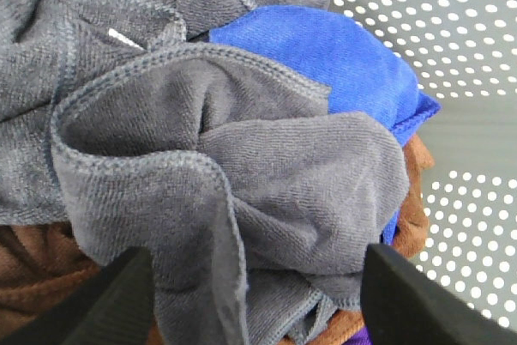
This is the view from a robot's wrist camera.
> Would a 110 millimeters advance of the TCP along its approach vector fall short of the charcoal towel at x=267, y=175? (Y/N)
N
